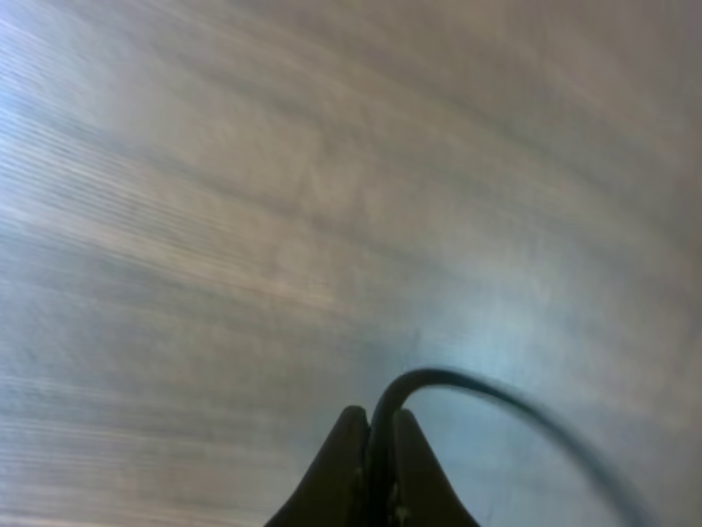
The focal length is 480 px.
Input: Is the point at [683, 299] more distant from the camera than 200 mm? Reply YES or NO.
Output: YES
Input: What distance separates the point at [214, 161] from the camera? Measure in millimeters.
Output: 253 mm
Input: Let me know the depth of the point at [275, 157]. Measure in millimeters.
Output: 263 mm
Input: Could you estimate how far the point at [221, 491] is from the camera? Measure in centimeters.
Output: 27.5 cm
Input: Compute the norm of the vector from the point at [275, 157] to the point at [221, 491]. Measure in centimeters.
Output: 19.2 cm
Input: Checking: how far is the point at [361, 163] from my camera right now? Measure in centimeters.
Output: 28.0 cm
